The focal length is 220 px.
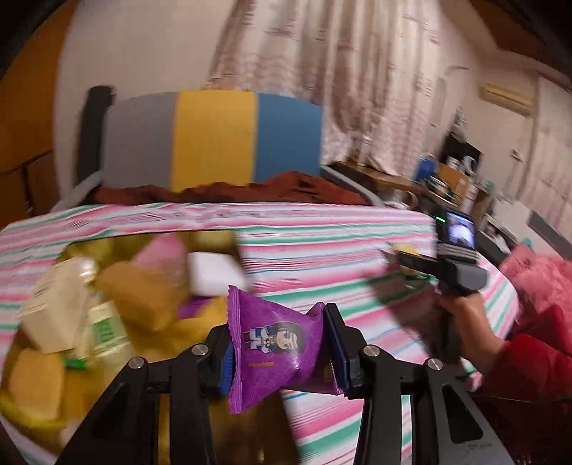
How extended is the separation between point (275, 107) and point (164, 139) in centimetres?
54.4

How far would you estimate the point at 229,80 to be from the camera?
2.924 ft

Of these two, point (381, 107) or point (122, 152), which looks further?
point (381, 107)

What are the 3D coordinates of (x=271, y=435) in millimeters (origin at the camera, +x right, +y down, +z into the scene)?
(-10, 151, 132)

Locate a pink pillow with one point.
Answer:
[532, 279]

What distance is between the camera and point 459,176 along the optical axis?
5.162 feet

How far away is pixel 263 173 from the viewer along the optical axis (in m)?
1.00

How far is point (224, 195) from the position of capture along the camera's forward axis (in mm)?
510

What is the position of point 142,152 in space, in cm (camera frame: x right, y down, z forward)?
(-62.9, -43.1, 75.7)

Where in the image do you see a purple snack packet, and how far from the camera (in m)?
(279,347), 0.086 m

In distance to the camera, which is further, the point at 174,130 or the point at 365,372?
the point at 174,130

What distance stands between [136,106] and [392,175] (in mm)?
1551

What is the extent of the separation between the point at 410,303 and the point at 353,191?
0.69 meters

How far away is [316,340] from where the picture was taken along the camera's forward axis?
0.10 m

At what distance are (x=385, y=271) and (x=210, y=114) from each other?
93.1 cm

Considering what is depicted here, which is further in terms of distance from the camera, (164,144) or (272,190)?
(164,144)

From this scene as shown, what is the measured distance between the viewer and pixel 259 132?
919 mm

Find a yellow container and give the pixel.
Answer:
(39,415)

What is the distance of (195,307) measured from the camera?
0.19 m

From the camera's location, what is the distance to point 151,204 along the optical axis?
43.8 centimetres
